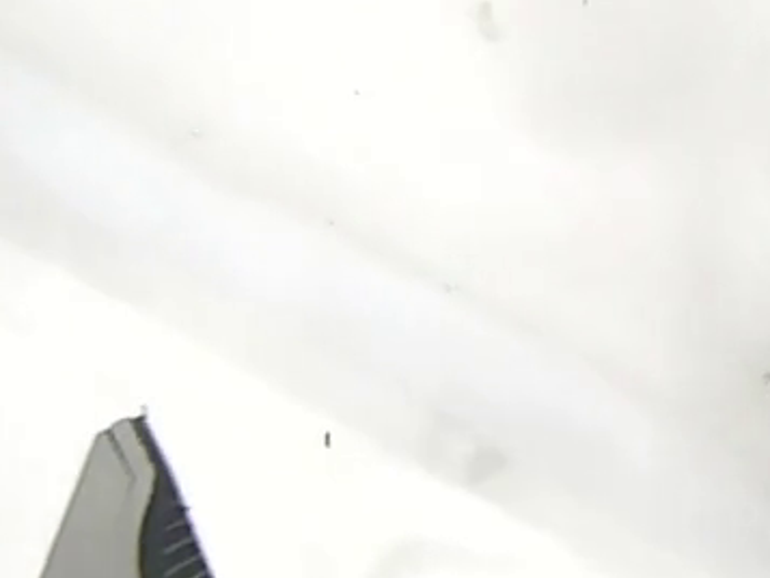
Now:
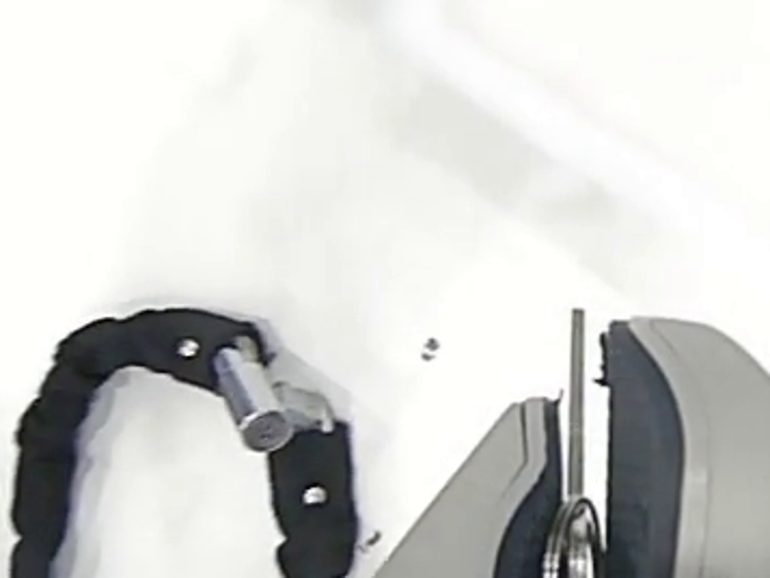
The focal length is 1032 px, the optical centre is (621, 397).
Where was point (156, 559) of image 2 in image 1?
out of view
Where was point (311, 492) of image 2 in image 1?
out of view
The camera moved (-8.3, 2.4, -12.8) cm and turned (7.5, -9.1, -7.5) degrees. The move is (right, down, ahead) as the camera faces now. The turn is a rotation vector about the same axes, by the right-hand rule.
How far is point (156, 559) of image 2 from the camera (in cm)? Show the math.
Same point in image 1: out of view, so can't triangulate
Depth ~ 45.2 cm
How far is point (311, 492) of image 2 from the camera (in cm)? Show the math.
Same point in image 1: out of view, so can't triangulate
Depth ~ 40.1 cm
